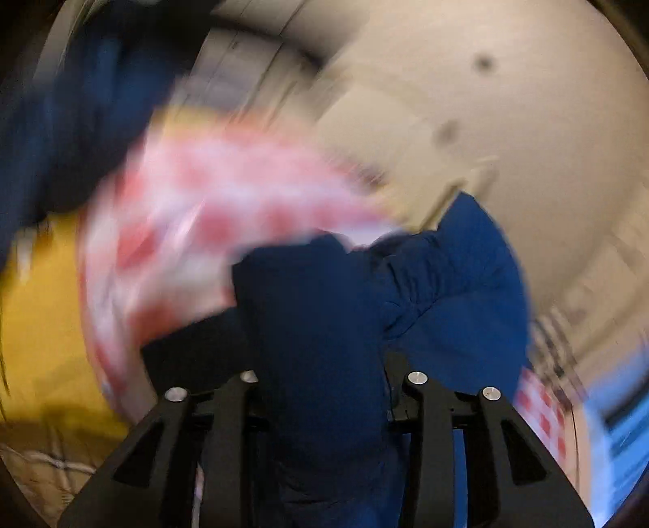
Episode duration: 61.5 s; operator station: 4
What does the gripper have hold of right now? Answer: It is holding a bunched-up piece of dark blue fabric.
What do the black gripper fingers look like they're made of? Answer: Black plastic
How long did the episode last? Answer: The episode lasted 61.5 s.
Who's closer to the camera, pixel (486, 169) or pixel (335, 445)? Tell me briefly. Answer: pixel (335, 445)
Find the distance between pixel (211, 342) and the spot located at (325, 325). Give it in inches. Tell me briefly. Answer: Approximately 5.7 inches.
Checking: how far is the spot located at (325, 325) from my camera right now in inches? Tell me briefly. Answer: Somewhere near 2.8 inches.
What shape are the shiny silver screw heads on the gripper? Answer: Round
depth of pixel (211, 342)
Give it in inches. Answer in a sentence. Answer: It's 7.0 inches away.
